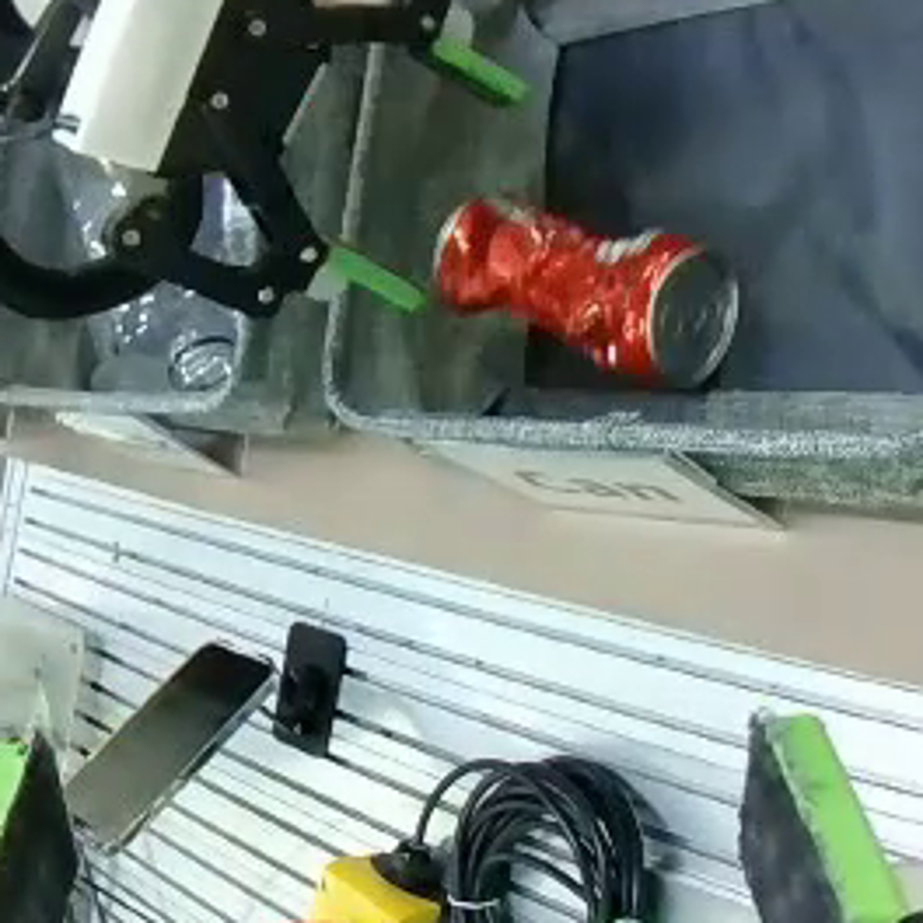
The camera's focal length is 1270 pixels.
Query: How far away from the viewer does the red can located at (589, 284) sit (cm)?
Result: 45.7 cm
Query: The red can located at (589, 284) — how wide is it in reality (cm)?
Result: 4.6 cm
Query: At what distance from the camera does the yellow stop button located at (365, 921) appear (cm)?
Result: 70.1 cm
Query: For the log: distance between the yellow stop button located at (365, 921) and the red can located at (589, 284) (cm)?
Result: 42.3 cm
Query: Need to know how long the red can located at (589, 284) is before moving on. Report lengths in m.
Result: 0.121 m
